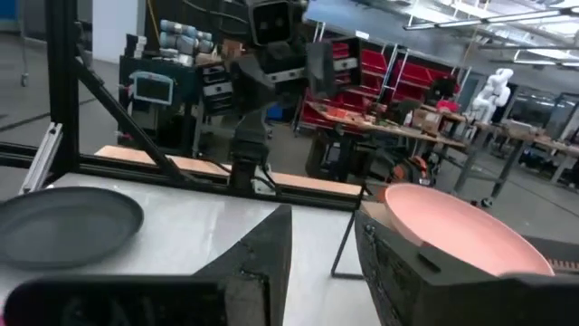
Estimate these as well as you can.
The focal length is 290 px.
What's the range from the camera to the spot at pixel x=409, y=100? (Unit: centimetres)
352.6 centimetres
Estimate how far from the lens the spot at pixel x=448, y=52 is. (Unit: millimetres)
4550 millimetres
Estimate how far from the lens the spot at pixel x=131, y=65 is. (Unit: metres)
2.172 metres
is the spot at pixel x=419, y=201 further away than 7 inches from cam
Yes
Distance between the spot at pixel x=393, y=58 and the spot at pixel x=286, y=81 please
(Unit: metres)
3.990 metres
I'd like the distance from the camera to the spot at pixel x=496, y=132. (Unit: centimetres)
301.2 centimetres
